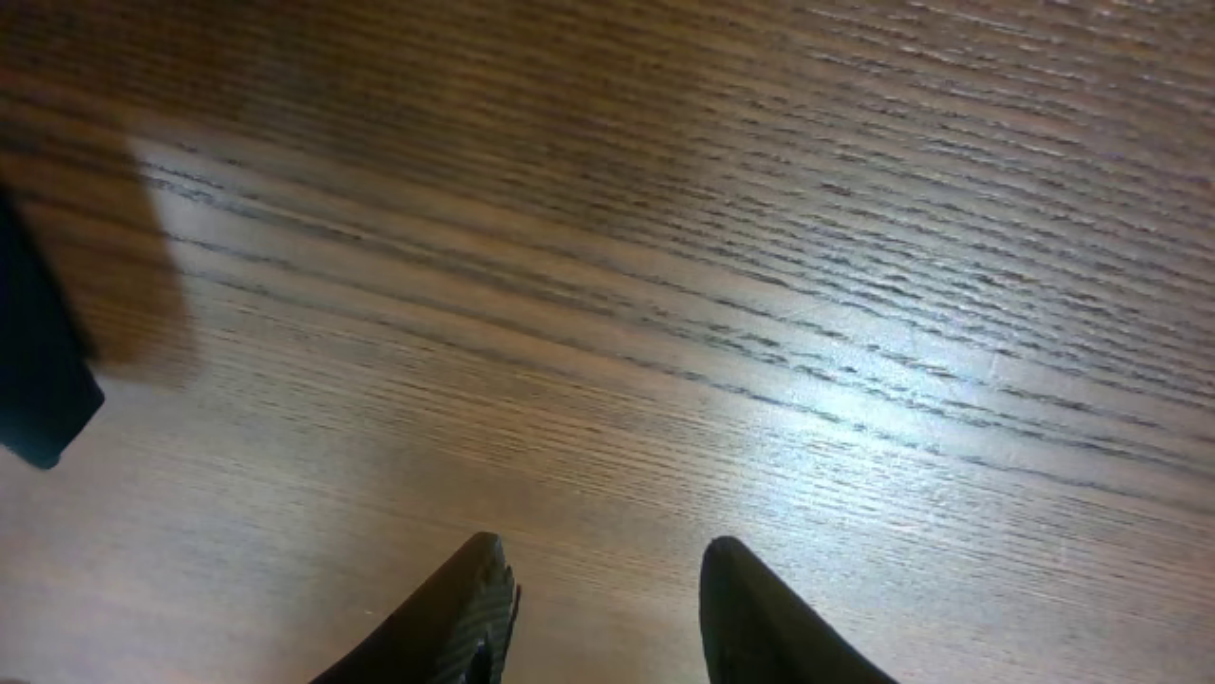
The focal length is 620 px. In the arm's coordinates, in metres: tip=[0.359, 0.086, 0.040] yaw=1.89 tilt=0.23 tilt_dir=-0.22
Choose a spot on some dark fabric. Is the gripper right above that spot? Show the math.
Dark fabric: at (52, 398)
Going straight down, the gripper lands at: (629, 371)
Gap right in the image ≈ -0.134 m
Gap up in the image ≈ -0.010 m
Image right, in the arm's axes = (cos(yaw), sin(yaw)) = (cos(1.89), sin(1.89)) = (-0.314, 0.949)
Image up, in the arm's axes = (-sin(yaw), cos(yaw)) = (-0.949, -0.314)
Move = gap right × image right + gap up × image up = -0.134 × (-0.314, 0.949) + (-0.010) × (-0.949, -0.314) = (0.052, -0.124) m
Target = tip + move = (0.359, 0.086) + (0.052, -0.124) = (0.411, -0.038) m
Distance to move = √(0.052² + (-0.124)²) = 0.134 m
Lined up (within 0.02 m)? 0.134 ≥ 0.02, so no
